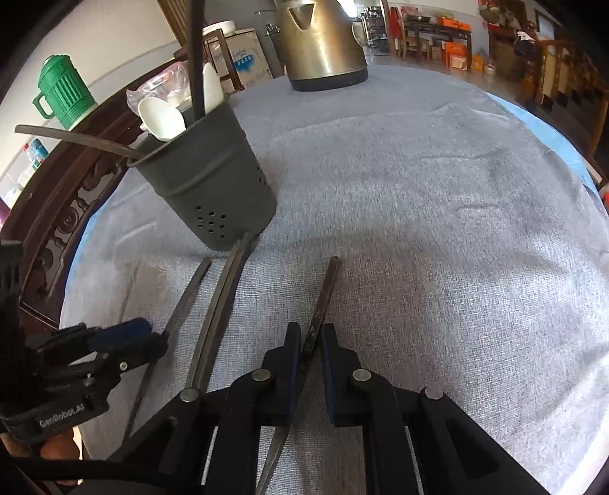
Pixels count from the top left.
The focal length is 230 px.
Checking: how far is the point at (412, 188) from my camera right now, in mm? 166
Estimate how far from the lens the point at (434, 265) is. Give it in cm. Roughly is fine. 13
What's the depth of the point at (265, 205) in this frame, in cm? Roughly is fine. 17
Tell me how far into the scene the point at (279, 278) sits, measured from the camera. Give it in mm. 152
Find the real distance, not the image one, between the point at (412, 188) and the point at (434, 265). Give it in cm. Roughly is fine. 7
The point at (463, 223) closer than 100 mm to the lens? No.
